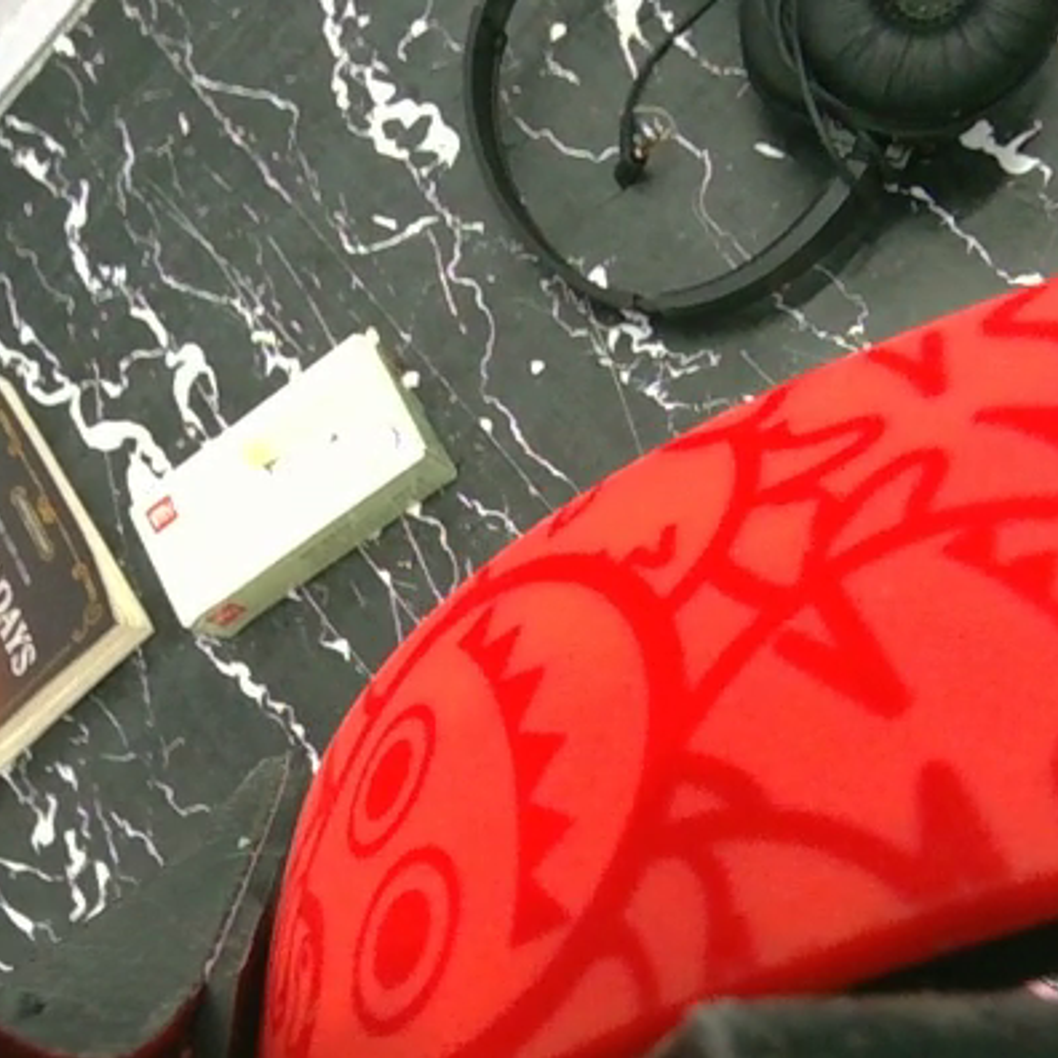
Jaw opening for the small white box at x=329, y=460? I need it in cm. Digits only.
6.0
What is the length of the small white box at x=329, y=460 at its widest or tallest, whichever is longer? I need it in cm. Digits only.
11.4
For the small white box at x=329, y=460 and the small black headset at x=891, y=68, whose distance to the camera is larger?
small white box
